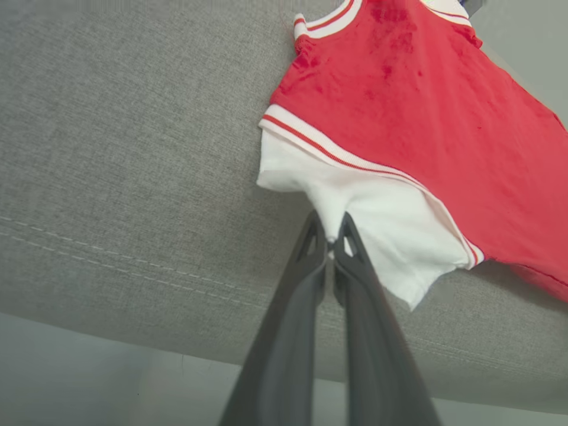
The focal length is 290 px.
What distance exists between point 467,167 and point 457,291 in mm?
114

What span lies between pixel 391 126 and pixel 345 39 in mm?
81

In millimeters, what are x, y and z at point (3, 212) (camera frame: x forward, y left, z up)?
(141, 127, 0)

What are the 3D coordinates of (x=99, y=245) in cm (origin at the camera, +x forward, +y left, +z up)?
(15.3, 9.0, -1.6)

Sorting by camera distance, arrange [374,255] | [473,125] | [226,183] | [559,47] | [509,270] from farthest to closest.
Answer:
[559,47] → [473,125] → [509,270] → [226,183] → [374,255]

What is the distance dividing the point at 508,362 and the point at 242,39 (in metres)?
0.34

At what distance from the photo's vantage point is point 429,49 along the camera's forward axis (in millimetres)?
259

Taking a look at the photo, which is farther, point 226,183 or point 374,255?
point 226,183

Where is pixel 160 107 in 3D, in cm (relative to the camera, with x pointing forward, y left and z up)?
(16.2, 6.6, 5.7)

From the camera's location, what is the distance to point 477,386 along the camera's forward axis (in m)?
0.23

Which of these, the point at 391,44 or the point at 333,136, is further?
the point at 391,44

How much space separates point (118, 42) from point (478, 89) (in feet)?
1.08

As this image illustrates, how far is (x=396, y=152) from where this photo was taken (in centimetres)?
20.9

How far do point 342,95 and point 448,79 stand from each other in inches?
5.53

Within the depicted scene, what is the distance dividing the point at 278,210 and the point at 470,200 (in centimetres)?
17.6

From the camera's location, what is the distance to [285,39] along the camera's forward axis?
0.20m

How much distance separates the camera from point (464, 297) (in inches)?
8.63

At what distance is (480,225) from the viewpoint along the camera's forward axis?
0.23m

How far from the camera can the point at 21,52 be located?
14.4 centimetres

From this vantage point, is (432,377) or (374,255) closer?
(374,255)

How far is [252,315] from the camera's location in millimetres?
173

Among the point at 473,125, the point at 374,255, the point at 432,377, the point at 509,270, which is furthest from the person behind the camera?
the point at 473,125

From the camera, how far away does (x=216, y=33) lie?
183 mm
